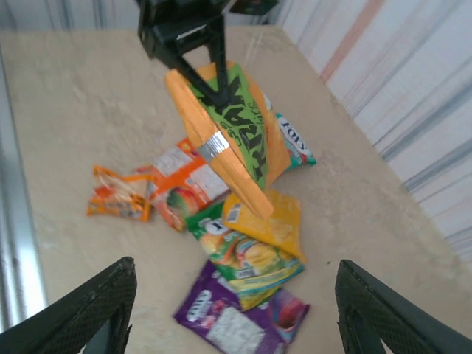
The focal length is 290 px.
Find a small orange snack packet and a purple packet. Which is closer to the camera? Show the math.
Small orange snack packet: pixel (119, 195), depth ≈ 44.0 cm
Purple packet: pixel (210, 313), depth ≈ 38.8 cm
Compare the depths: 38.8 < 44.0
Answer: purple packet
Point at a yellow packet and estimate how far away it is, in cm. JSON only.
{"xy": [279, 231], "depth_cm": 44.9}
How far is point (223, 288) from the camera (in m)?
0.410
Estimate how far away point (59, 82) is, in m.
0.549
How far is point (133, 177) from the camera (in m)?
0.461
